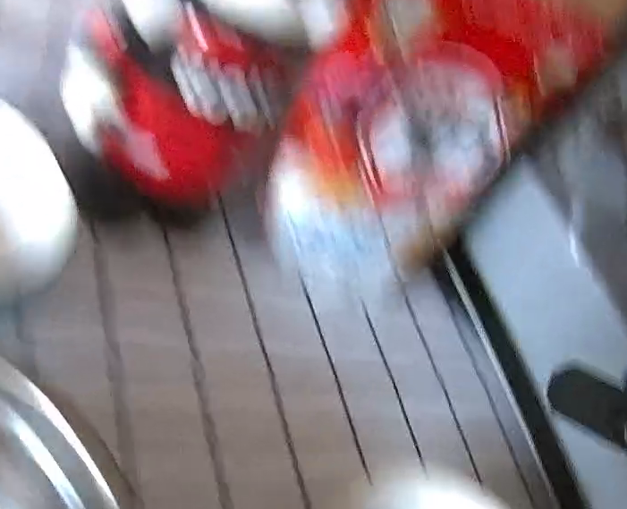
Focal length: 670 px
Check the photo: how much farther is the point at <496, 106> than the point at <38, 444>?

Around 0.214 m

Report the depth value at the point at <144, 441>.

Around 0.317 m

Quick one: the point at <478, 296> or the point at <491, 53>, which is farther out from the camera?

The point at <478, 296>

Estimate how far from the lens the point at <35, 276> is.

Around 0.273 m

